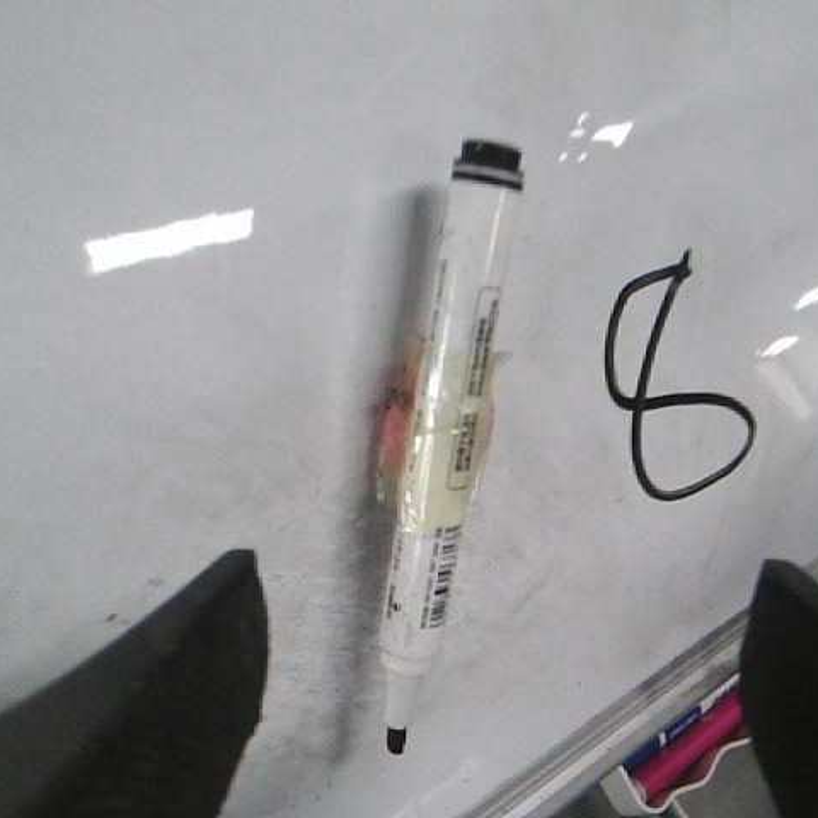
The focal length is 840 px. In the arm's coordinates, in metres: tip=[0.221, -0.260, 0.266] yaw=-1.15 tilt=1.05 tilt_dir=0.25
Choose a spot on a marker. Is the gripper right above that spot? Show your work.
Marker: pixel (450, 374)
Where the gripper would land: (348, 806)
Gap right in the picture ~ -0.004 m
Gap up in the picture ~ 0.065 m
Picture right, in the arm's axes = (cos(yaw), sin(yaw)) = (cos(-1.15), sin(-1.15)) = (0.408, -0.913)
Picture up, in the arm's axes = (-sin(yaw), cos(yaw)) = (0.913, 0.408)
Move = gap right * picture right + gap up * picture up = -0.004 * (0.408, -0.913) + 0.065 * (0.913, 0.408) = (0.058, 0.030) m
New position = tip + move = (0.221, -0.260) + (0.058, 0.030) = (0.279, -0.230) m
Length of the move = sqrt(0.058**2 + 0.030**2) = 0.065 m
Lined up (within 0.02 m)? 0.065 >= 0.02, so no
